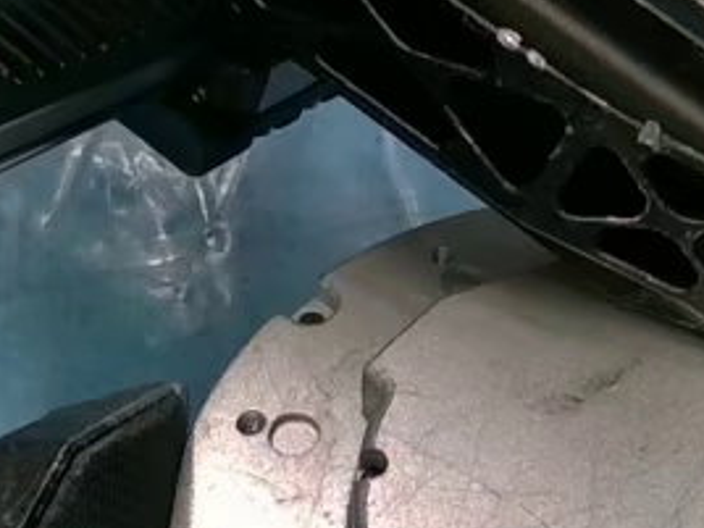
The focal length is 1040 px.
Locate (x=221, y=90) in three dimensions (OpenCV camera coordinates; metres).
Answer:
(-0.014, -0.019, 0.117)

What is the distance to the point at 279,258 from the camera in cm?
17.8

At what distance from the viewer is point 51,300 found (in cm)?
17.3

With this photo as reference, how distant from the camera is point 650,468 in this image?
88mm

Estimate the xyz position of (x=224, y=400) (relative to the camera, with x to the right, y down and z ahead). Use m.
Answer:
(-0.012, 0.013, 0.100)

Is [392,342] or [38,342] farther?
[38,342]

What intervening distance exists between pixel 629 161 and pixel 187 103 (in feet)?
0.17

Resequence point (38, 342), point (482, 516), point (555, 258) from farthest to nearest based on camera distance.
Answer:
point (38, 342) → point (555, 258) → point (482, 516)

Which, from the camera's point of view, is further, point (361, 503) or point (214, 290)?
point (214, 290)

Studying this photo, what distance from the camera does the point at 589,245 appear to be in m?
0.10

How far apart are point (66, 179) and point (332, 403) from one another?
0.360ft

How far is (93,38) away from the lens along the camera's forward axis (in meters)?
0.10

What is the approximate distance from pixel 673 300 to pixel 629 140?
0.02 m

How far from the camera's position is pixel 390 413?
0.304 feet

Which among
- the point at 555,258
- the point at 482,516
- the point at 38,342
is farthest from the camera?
the point at 38,342

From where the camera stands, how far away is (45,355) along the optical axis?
0.17 meters

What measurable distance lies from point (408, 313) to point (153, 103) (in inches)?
1.51

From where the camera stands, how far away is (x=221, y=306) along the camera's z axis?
0.17 meters

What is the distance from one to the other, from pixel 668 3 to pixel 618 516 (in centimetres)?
4.6

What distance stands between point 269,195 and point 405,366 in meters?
0.10

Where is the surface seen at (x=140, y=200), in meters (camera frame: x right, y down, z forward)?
(-0.037, -0.011, 0.188)

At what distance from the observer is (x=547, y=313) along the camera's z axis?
0.325 feet
